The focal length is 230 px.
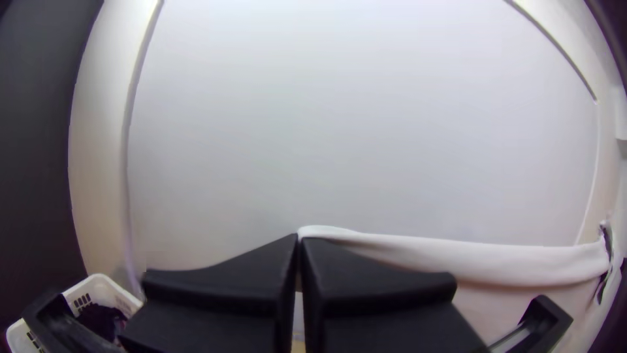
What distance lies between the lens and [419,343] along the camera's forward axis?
0.03 meters

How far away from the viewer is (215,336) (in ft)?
0.11
